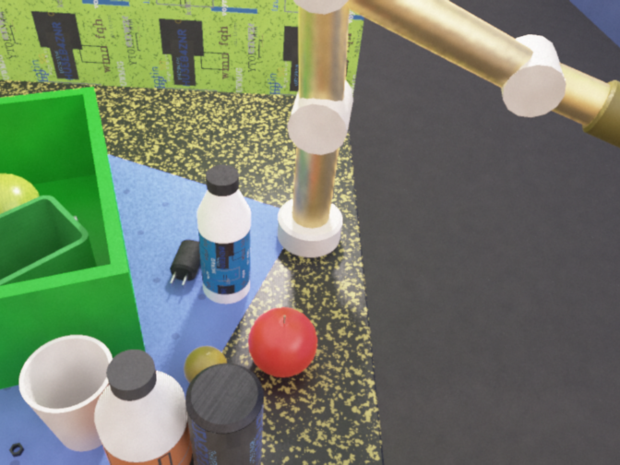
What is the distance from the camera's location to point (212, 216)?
536 millimetres

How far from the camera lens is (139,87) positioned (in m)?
0.905

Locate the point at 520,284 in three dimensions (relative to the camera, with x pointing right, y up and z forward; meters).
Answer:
(0.691, -0.171, 1.935)

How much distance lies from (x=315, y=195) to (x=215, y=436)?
0.305 m

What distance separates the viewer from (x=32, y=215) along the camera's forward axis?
22.81 inches

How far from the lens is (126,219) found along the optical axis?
0.695m

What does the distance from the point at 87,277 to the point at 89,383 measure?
0.101 m

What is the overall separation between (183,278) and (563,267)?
1.704 m

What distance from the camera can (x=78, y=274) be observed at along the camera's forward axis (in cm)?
47.4

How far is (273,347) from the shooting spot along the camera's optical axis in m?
0.520

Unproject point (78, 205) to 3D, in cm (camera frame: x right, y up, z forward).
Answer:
(-28.0, 3.3, 70.1)

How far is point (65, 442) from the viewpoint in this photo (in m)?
0.477

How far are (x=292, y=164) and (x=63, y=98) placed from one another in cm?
29.8

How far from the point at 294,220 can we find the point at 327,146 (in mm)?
124

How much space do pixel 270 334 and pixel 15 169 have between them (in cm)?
40.3

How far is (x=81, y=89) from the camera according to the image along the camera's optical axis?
67.0 cm

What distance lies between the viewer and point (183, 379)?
0.548m

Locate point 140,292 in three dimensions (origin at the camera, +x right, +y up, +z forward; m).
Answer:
(-0.180, -0.063, 0.618)
